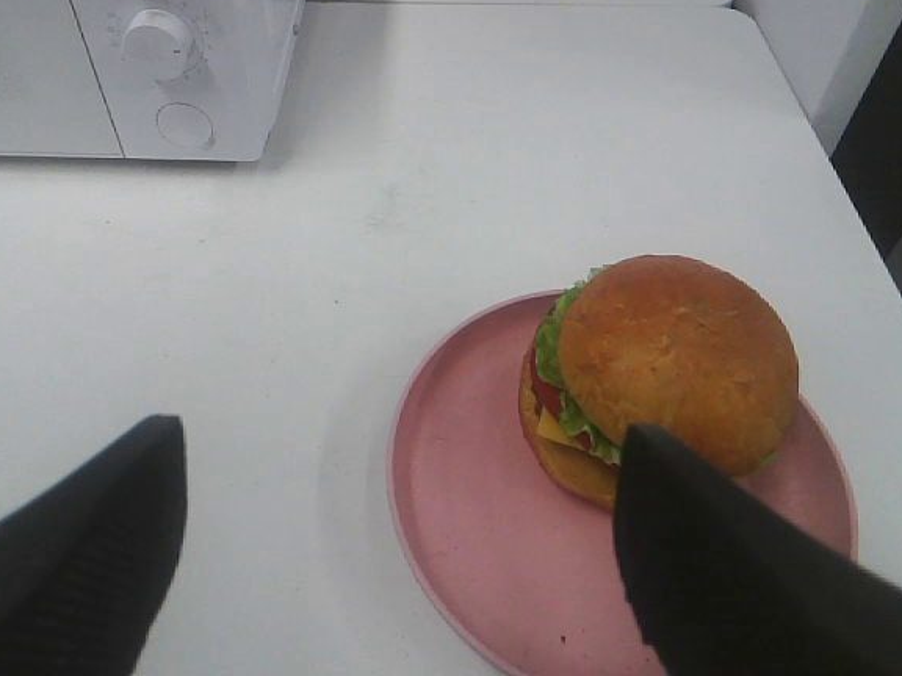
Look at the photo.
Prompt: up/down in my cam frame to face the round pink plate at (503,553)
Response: down

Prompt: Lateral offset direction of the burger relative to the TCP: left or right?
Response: right

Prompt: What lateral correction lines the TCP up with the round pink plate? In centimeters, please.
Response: right: 4.6 cm

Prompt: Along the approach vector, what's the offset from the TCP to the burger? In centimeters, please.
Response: 17.1 cm

